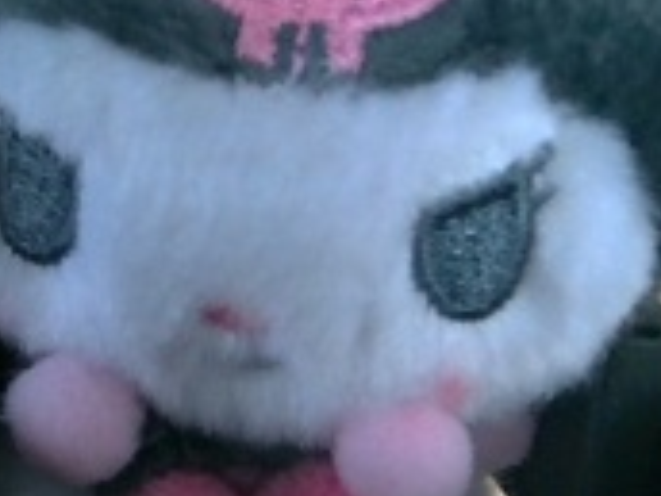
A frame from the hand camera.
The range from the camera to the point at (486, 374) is 2.8 inches.
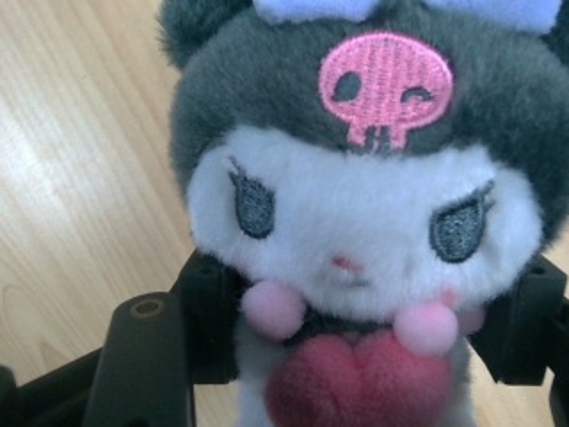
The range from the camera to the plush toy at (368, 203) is 2.4 inches.
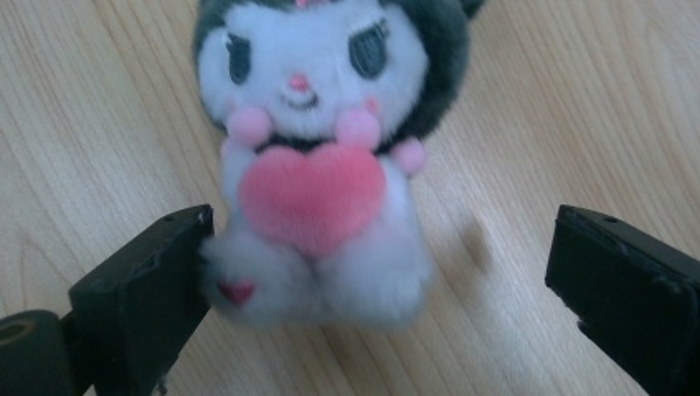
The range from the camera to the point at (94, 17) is 5.2 inches.
